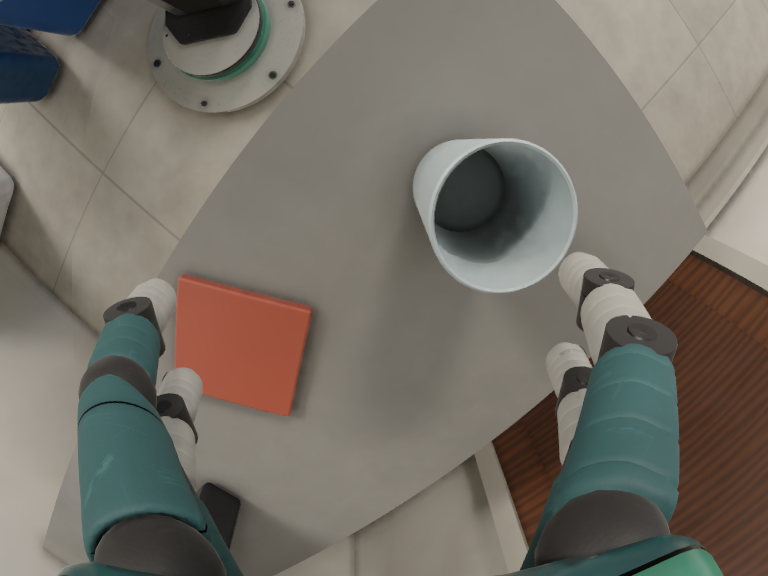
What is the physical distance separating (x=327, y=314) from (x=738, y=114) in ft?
5.83

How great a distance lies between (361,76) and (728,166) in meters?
1.51

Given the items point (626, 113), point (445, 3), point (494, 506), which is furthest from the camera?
point (494, 506)

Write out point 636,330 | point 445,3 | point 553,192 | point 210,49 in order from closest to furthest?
point 636,330, point 553,192, point 445,3, point 210,49

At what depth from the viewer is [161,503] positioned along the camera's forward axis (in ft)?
0.14

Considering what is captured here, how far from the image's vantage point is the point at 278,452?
43.1cm

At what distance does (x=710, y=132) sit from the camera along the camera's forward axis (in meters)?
1.07

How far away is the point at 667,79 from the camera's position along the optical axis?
3.298ft

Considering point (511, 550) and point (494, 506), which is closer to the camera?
point (511, 550)

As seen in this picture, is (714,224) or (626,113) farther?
(714,224)

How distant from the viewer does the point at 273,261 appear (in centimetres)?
34.0

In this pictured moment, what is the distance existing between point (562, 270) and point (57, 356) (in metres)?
1.57

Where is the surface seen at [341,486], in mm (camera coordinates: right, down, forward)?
(-54, 251, 458)

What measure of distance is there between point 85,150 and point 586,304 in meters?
1.49

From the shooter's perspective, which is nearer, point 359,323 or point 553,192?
point 553,192

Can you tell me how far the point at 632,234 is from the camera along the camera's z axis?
34.3 cm

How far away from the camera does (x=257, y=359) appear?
365 mm

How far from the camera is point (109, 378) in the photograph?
0.214 feet

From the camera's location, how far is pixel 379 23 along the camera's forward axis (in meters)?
0.27

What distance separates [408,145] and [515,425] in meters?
1.14

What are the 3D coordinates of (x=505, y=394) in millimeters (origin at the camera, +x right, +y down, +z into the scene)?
(132, 116, 410)

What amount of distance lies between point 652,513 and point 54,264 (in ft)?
5.70

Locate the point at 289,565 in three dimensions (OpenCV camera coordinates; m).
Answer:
(-0.159, 0.468, 0.545)
